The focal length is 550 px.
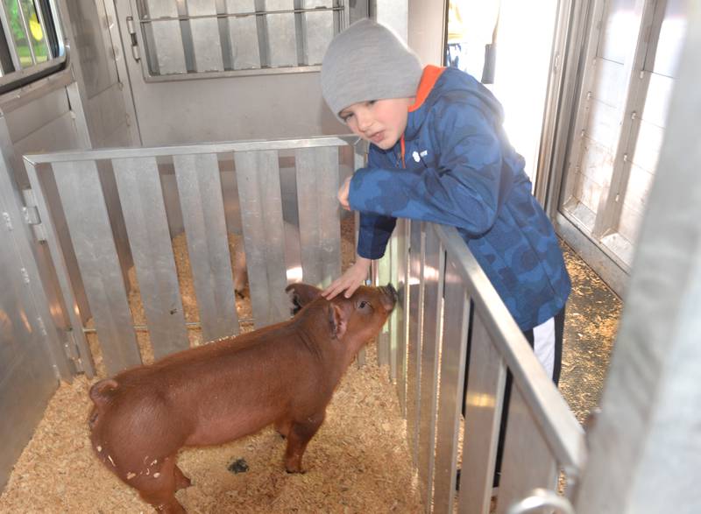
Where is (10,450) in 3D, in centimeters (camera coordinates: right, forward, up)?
(-153, 246, -87)

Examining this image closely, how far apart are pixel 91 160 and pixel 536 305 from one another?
77.5 inches

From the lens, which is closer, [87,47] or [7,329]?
[7,329]

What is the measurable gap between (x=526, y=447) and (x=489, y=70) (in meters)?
4.89

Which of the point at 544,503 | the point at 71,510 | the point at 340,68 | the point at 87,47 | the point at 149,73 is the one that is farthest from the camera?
the point at 149,73

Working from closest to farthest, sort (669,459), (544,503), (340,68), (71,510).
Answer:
(669,459), (544,503), (340,68), (71,510)

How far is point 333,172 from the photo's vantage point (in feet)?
8.33

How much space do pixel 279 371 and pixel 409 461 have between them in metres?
0.82

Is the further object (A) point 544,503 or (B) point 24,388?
(B) point 24,388

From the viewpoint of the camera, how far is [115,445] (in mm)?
1805

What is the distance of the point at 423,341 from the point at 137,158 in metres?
1.49

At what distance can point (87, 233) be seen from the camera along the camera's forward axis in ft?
8.52

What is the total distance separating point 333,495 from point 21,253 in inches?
71.8

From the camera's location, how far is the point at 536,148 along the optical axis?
15.8 ft

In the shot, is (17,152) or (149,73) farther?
(149,73)

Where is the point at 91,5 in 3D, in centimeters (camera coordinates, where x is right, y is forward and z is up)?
(-173, 366, 168)

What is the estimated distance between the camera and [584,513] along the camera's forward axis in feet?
1.95

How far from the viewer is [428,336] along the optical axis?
6.28 ft

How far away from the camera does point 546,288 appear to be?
161cm

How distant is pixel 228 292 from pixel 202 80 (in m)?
2.24

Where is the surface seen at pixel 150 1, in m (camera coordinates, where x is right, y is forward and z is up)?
(-1.48, 4.04, 1.88)

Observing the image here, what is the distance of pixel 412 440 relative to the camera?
2.44 metres

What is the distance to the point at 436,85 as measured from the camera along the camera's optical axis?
1.52 m
